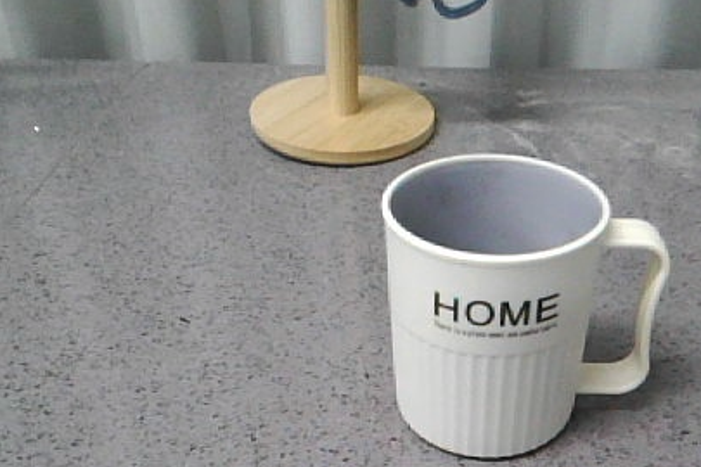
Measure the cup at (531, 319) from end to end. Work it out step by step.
True span: about 11.2 cm
Edges: (519, 158), (541, 446)
Span in the image = sqrt((541 - 519)^2 + (446 - 158)^2) = 289 px
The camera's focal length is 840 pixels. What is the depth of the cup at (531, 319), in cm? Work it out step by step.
Distance = focal length * true span / span in the image = 840 * 11.2 / 289 = 32.6 cm
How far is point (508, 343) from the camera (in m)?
0.290
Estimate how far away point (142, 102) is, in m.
0.613
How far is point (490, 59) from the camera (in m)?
0.704
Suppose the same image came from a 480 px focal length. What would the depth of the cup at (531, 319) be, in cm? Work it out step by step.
Distance = focal length * true span / span in the image = 480 * 11.2 / 289 = 18.6 cm
